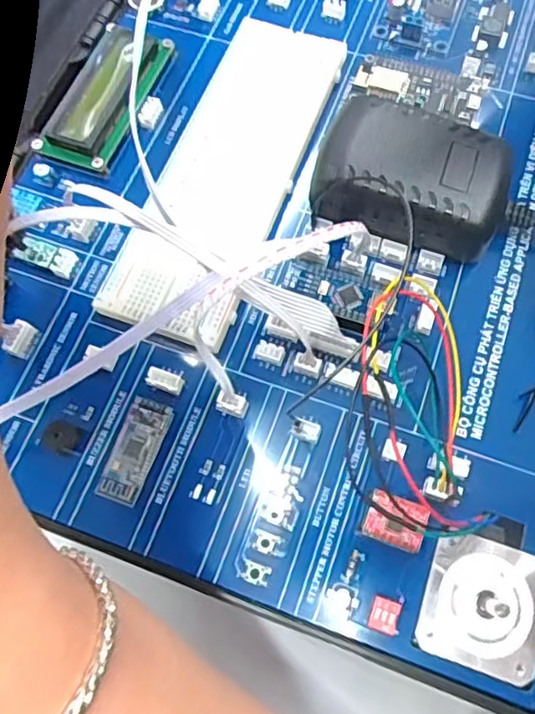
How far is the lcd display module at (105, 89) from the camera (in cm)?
29.1
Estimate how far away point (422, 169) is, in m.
0.24
